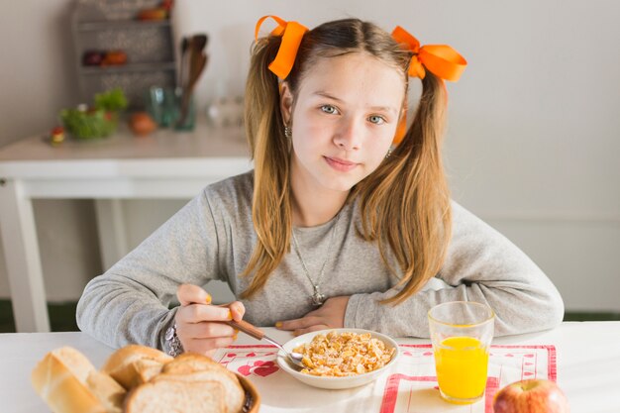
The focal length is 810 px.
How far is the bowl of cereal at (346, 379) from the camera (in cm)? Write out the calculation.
Opposite edges: (276, 357), (398, 357)
True span ≈ 15.7 cm
Span in pixels = 398 − 276 = 122 px
Distance = focal length × true span / span in pixels = 810 × 15.7 / 122 = 104.2 cm
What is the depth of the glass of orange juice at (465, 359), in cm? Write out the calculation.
Opposite edges: (459, 300), (459, 403)
True span ≈ 12.3 cm
Span in pixels = 403 − 300 = 103 px
Distance = focal length × true span / span in pixels = 810 × 12.3 / 103 = 96.7 cm
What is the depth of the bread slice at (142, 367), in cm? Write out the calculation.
Opposite edges: (159, 350), (123, 387)
True span ≈ 5.2 cm
Span in pixels = √((159 − 123)² + (387 − 350)²) = 52 px
Distance = focal length × true span / span in pixels = 810 × 5.2 / 52 = 81.0 cm
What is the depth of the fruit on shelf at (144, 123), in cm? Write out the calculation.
Opposite edges: (129, 124), (156, 124)
True span ≈ 8.6 cm
Span in pixels = 156 − 129 = 27 px
Distance = focal length × true span / span in pixels = 810 × 8.6 / 27 = 258.0 cm
